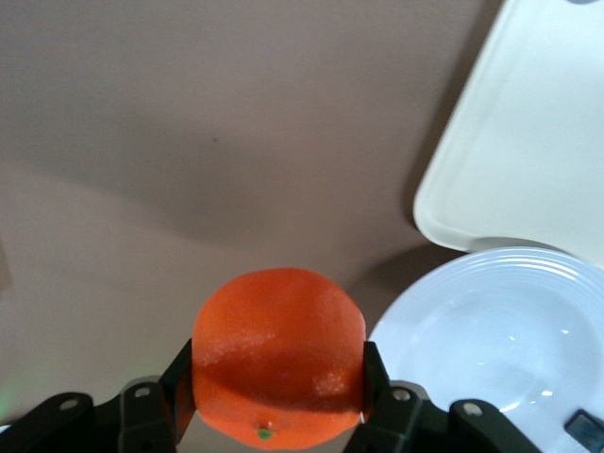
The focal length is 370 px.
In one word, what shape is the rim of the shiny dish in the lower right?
Round
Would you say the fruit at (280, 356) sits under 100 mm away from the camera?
No
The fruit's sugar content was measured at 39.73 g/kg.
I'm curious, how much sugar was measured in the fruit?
39.73 g/kg
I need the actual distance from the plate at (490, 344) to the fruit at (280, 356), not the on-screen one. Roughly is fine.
252 mm
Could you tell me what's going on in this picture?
A black gripper is holding an orange fruit above a plain, greyish-beige surface. To the right are a shiny white dish and a white tray with rounded corners, and soft shadows fall across the surface.
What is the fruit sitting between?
The fruit is between the two black fingers of the gripper.
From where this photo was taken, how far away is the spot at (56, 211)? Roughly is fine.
292 mm
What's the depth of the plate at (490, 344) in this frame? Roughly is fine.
306 mm
